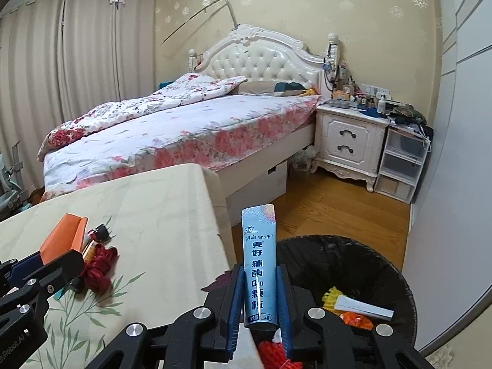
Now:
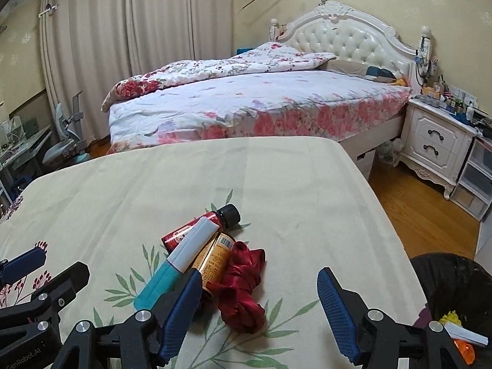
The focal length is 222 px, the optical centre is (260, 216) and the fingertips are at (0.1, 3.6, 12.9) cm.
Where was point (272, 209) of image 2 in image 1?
[131, 224]
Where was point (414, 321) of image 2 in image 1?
[210, 283]
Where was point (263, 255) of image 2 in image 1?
[115, 251]
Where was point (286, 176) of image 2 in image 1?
[146, 199]
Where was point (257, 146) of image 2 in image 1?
[137, 181]
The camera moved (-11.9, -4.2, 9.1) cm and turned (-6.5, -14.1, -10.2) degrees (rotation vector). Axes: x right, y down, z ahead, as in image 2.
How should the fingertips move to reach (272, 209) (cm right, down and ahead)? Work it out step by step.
Match in image 1: (131, 224)
Lens distortion: too large to triangulate
Estimated depth ~ 21.8 cm
Right of the camera = (x - centre x) * depth / focal length = (272 - 260) * 21.8 / 222 = 1.2 cm
Down from the camera = (y - centre y) * depth / focal length = (209 - 216) * 21.8 / 222 = -0.7 cm
Offset = (right, down, depth) - fingertips = (1.2, -0.7, 21.8) - (0.1, 3.6, 12.9) = (1.1, -4.3, 8.9) cm
Between the fingers? no
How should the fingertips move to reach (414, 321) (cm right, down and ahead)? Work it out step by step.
Match in image 1: (210, 283)
Lens distortion: too large to triangulate
Estimated depth ~ 12.1 cm
Right of the camera ~ 11.4 cm
Down from the camera ~ 7.8 cm
Offset = (right, down, depth) - fingertips = (11.4, 7.8, 12.1) - (0.1, 3.6, 12.9) = (11.3, 4.2, -0.8) cm
Between the fingers? no
